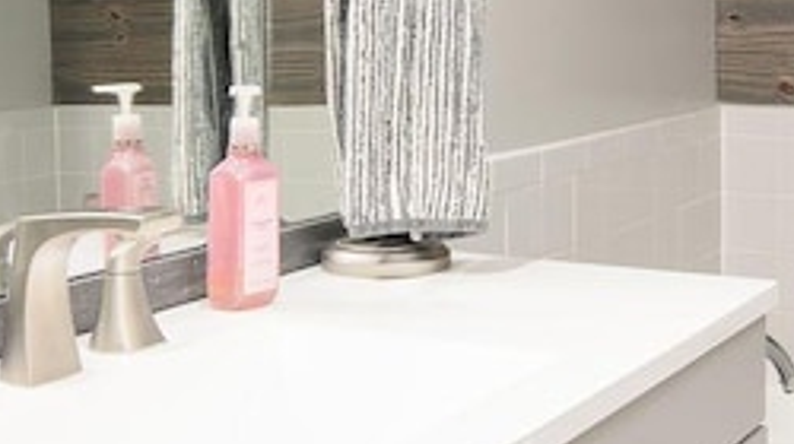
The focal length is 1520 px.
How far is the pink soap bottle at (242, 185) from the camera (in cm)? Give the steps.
Edge pixels: (244, 84), (242, 312)
Real size ≈ 23.3 cm
Size in pixels = √((244 - 242)² + (312 - 84)²) = 228 px
Distance = focal length · real size / size in pixels = 1520 · 23.3 / 228 = 155.3 cm
